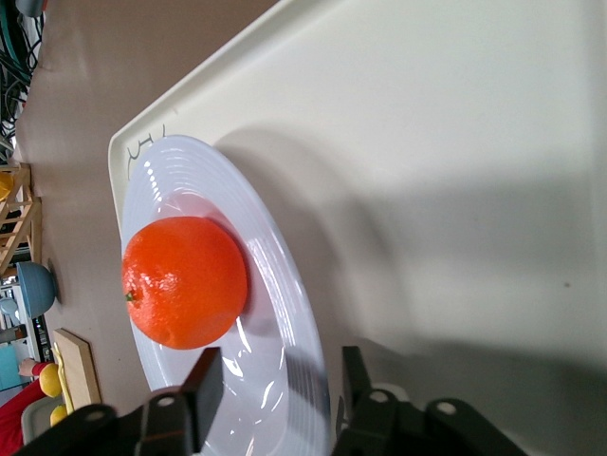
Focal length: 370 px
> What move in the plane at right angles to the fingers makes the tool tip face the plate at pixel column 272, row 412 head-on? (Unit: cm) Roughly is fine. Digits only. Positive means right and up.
[-1, -5]
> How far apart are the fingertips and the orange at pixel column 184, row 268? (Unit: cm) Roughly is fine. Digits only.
7
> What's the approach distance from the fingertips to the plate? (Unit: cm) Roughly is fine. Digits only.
4
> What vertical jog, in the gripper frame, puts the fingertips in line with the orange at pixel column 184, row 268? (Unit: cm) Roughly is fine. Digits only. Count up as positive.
4
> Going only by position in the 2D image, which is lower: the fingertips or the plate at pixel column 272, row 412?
the plate at pixel column 272, row 412
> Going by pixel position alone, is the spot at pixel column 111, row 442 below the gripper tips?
yes
